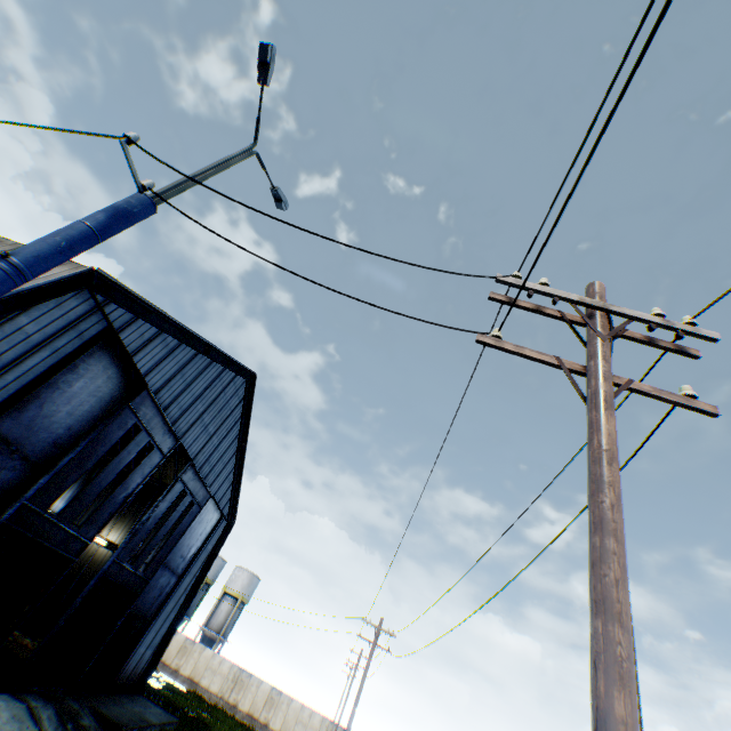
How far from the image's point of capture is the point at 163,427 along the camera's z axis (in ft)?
57.8

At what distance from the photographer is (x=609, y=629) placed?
211cm

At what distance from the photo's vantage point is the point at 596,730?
1865mm

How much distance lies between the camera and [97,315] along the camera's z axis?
12.7m

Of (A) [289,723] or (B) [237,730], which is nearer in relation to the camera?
(B) [237,730]

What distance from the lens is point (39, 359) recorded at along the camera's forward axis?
11.4 metres

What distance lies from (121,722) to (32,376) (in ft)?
58.1

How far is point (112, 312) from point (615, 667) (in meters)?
15.8

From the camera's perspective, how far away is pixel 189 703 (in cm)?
3144

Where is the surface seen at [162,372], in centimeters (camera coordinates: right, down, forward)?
(-918, 34, 1655)

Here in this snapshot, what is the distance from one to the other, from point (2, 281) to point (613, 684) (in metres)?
4.76

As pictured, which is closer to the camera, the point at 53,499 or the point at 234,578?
the point at 53,499

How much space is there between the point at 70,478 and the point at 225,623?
147ft

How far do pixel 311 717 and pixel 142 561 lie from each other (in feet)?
105

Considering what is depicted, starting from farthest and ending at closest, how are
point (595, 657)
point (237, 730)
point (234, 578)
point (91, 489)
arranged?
1. point (234, 578)
2. point (237, 730)
3. point (91, 489)
4. point (595, 657)

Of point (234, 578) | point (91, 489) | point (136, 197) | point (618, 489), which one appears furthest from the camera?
point (234, 578)

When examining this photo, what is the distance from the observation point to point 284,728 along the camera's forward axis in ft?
121

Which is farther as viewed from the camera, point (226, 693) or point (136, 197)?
point (226, 693)

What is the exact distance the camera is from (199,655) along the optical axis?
4012 centimetres

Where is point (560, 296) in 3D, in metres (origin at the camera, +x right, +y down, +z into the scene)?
(2.23, -0.79, 4.19)

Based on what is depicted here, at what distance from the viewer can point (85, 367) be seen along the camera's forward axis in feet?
44.1

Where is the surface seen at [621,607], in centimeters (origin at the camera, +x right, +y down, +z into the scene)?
(153, 144, 218)

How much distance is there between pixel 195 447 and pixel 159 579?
8.62 m
